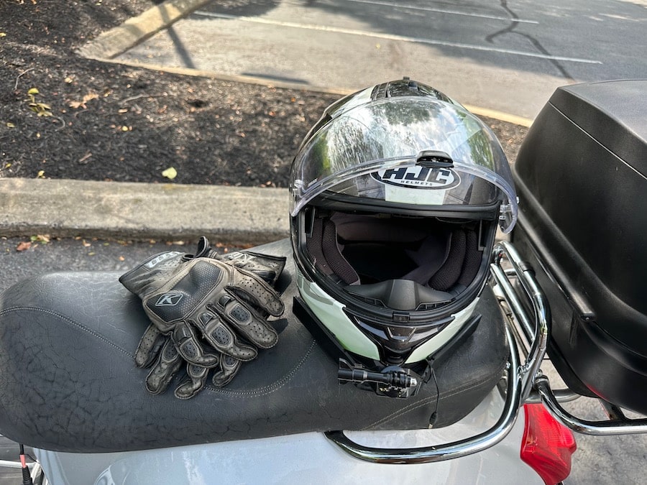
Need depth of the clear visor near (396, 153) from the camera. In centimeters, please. 75.1
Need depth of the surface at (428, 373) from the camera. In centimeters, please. 76.7
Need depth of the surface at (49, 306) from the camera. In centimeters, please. 76.0
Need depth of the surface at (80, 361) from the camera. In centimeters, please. 73.0
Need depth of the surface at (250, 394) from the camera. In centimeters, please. 73.9
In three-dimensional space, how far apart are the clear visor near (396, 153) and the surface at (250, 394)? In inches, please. 12.1
